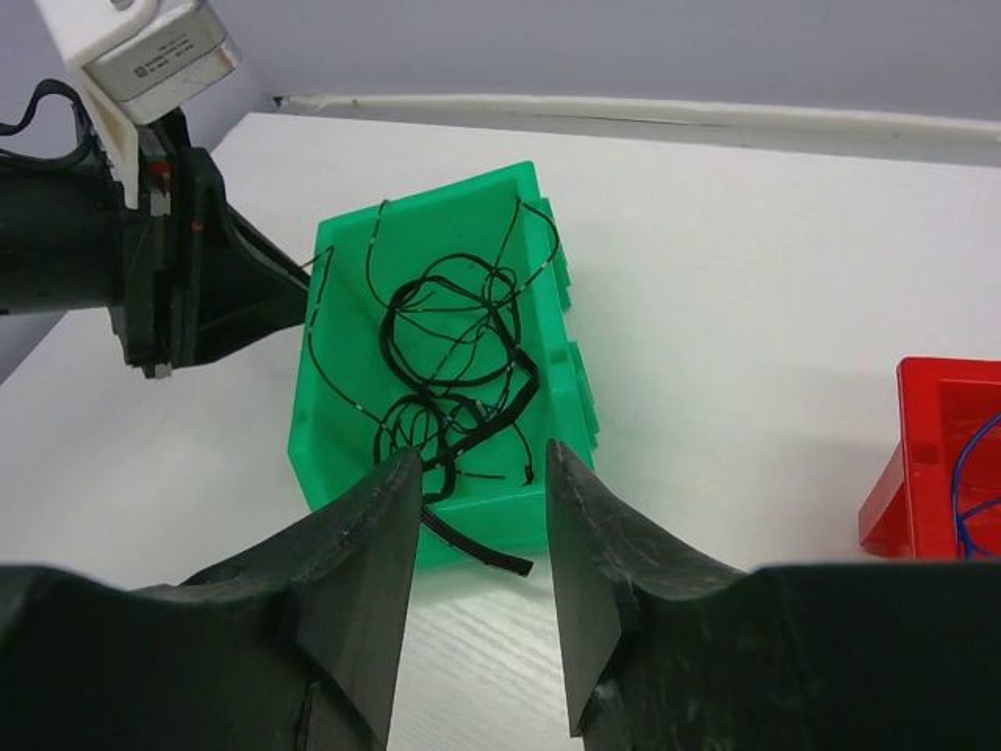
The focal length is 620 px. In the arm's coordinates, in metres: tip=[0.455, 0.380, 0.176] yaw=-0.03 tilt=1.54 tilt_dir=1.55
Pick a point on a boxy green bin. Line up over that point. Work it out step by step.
Boxy green bin: at (463, 218)
Where the gripper would land: (590, 629)
Offset right in the image ≈ -0.034 m
Offset up in the image ≈ 0.187 m
Image right, in the arm's axes = (cos(yaw), sin(yaw)) = (cos(-0.03), sin(-0.03)) = (1.000, -0.030)
Image up, in the arm's axes = (-sin(yaw), cos(yaw)) = (0.030, 1.000)
Move = offset right · image right + offset up · image up = -0.034 · (1.000, -0.030) + 0.187 · (0.030, 1.000) = (-0.028, 0.188) m
Target = tip + move = (0.455, 0.380) + (-0.028, 0.188) = (0.427, 0.568) m
Distance to move = √((-0.028)² + 0.188²) = 0.190 m
Lined up to begin with (within 0.02 m)? 0.190 ≥ 0.02, so no
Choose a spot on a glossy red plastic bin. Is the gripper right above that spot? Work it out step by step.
Glossy red plastic bin: at (950, 398)
Where the gripper would land: (590, 629)
Offset right in the image ≈ 0.133 m
Offset up in the image ≈ 0.037 m
Image right, in the arm's axes = (cos(yaw), sin(yaw)) = (cos(-0.03), sin(-0.03)) = (1.000, -0.030)
Image up, in the arm's axes = (-sin(yaw), cos(yaw)) = (0.030, 1.000)
Move = offset right · image right + offset up · image up = 0.133 · (1.000, -0.030) + 0.037 · (0.030, 1.000) = (0.134, 0.033) m
Target = tip + move = (0.455, 0.380) + (0.134, 0.033) = (0.589, 0.413) m
Distance to move = √(0.134² + 0.033²) = 0.138 m
Lined up (within 0.02 m)? 0.138 ≥ 0.02, so no
